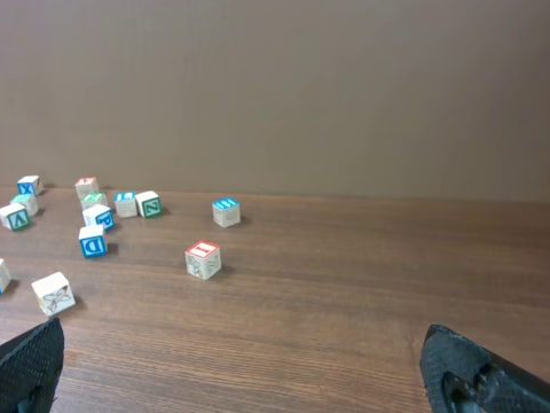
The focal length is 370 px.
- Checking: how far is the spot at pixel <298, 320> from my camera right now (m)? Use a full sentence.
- In camera coordinates, the spot at pixel <298, 320> has a depth of 0.360 metres.
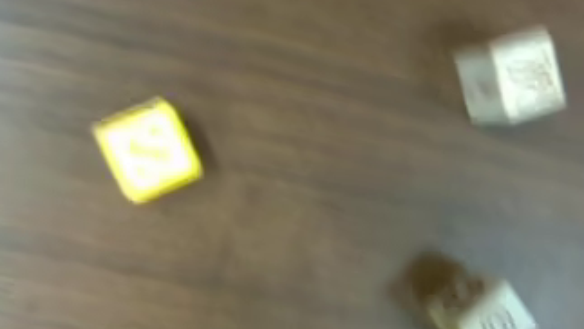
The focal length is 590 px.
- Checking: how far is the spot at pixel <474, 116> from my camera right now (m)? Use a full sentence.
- In camera coordinates, the spot at pixel <474, 116> has a depth of 0.282 metres.
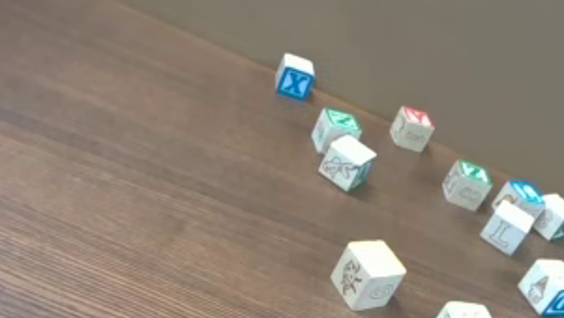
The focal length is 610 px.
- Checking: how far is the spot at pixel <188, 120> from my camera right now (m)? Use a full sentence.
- In camera coordinates, the spot at pixel <188, 120> has a depth of 0.482 metres.
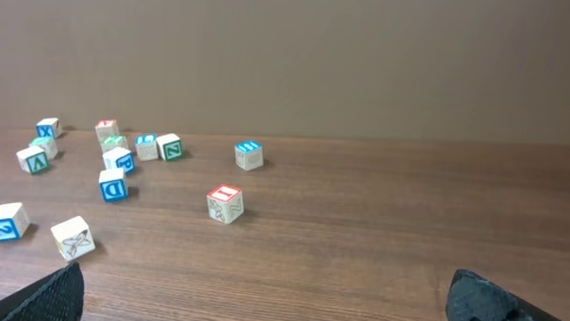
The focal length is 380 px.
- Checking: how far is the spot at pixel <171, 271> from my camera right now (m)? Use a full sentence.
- In camera coordinates, the spot at pixel <171, 271> has a depth of 0.358 metres.
